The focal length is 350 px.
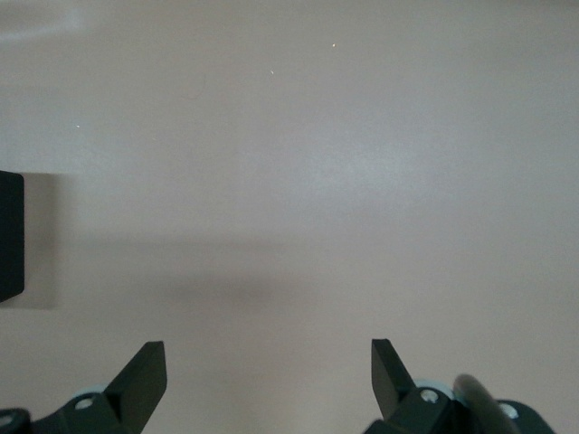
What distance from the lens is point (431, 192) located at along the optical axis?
1.985 feet

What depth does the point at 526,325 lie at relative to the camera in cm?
61.5

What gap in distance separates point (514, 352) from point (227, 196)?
581 mm

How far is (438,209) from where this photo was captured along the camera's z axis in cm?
60.7

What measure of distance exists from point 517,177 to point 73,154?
78.3cm

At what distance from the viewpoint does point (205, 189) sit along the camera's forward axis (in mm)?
620

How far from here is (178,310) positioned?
25.12 inches

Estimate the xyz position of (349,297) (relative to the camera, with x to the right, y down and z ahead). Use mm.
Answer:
(103, 140, 624)

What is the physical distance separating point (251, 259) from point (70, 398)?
1.446ft

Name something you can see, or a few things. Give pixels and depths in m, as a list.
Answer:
- box [9,234]: 0.601 m

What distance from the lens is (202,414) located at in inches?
25.64

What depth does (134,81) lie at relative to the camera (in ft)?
2.005

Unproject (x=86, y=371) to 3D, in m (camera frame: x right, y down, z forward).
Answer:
(-0.388, 0.289, 0.655)

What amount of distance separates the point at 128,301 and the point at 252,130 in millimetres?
387

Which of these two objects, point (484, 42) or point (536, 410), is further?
point (536, 410)

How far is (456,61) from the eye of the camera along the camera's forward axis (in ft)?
1.925
